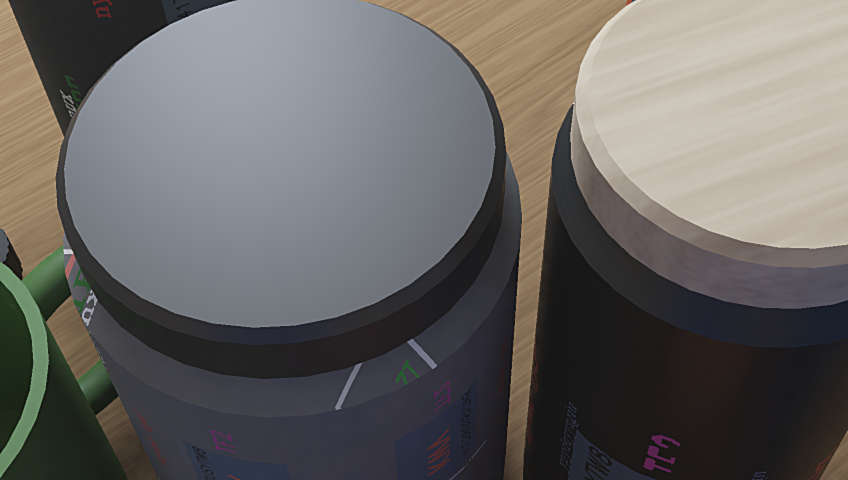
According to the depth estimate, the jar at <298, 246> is 20.1 centimeters from the camera.
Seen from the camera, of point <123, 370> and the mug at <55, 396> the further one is the mug at <55, 396>.
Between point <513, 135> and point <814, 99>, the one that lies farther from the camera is point <513, 135>.
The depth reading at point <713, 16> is 20.2 centimeters.
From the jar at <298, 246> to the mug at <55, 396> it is 7.6 centimeters.
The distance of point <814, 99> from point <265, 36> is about 9.9 centimeters.
